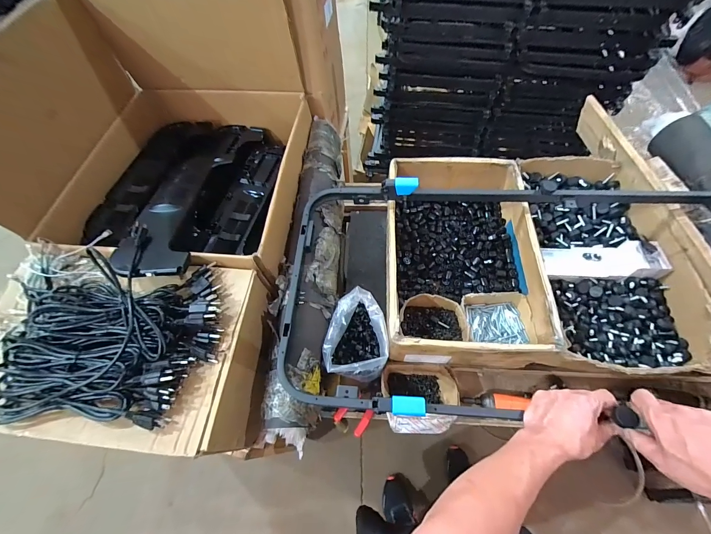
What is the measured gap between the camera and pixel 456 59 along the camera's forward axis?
1.274m

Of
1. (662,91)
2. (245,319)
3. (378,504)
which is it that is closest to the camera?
(245,319)

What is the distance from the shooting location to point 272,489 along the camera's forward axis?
1237 millimetres

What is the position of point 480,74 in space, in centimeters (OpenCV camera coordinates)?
(53.4, -82.1, 129.3)

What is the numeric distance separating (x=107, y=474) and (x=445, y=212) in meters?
1.752

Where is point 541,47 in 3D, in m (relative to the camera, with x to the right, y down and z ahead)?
(0.751, -0.885, 1.225)

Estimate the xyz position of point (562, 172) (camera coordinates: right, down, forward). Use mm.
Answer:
(619, -282, 908)

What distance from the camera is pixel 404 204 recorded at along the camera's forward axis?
93.5cm

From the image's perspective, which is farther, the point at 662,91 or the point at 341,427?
the point at 662,91

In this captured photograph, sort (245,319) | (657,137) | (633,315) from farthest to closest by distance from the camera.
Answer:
(657,137) > (633,315) > (245,319)

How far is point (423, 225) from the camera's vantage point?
0.918 meters

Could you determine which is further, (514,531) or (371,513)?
(371,513)

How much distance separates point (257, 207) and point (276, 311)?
14.06 inches

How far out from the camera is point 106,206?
0.800 meters

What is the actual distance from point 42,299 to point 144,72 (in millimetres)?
708

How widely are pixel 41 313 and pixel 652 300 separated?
1.297m

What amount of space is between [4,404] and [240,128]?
88.0cm

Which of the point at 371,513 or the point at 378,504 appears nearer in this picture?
the point at 371,513

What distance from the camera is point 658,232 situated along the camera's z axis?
75.8 centimetres

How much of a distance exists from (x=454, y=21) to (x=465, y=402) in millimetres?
1341

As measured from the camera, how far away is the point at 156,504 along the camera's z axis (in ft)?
4.088

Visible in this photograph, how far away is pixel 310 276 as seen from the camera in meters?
0.684

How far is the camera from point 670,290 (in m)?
0.732
